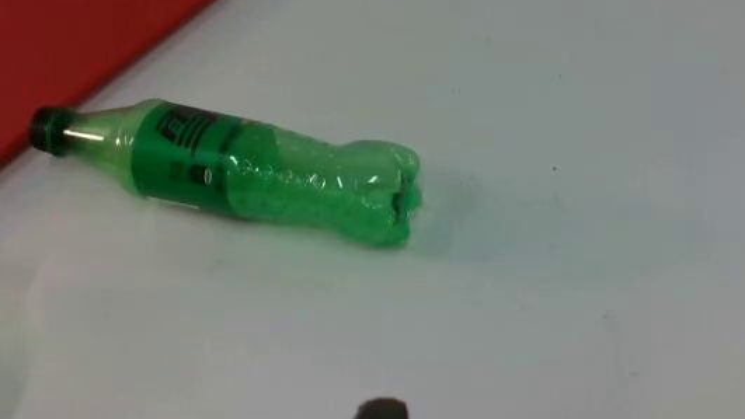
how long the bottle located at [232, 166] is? Roughly 0.237 m
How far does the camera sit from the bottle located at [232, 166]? Roughly 0.467 m
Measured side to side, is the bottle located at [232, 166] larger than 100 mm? No
